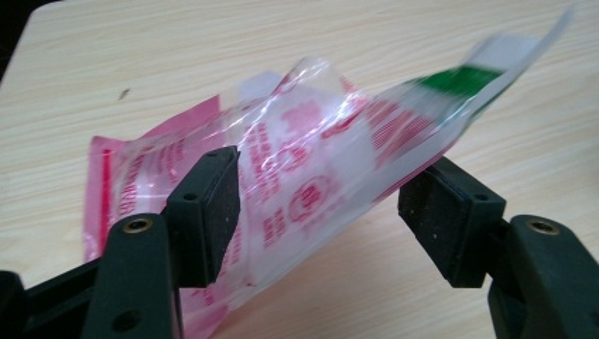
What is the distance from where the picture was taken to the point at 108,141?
0.767 feet

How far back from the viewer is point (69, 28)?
33.9 centimetres

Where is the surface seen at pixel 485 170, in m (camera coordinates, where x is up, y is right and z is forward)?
(0.000, 0.128, 0.210)

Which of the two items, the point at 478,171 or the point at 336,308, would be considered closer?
the point at 336,308

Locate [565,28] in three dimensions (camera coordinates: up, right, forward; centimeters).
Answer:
(14.3, 26.9, 30.9)

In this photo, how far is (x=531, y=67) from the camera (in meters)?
0.28

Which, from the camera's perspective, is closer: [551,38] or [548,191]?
[548,191]

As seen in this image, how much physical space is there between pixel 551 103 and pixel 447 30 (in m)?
0.13

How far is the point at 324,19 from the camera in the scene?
0.34 metres

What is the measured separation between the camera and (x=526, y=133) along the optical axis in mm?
230

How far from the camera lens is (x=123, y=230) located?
0.07 m

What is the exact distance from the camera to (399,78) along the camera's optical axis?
10.72 inches

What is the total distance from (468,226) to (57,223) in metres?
0.23

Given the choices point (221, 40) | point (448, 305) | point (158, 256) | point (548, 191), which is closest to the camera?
point (158, 256)

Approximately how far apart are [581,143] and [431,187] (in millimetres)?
220

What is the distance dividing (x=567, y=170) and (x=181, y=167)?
251 mm

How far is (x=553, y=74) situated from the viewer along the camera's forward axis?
271 millimetres
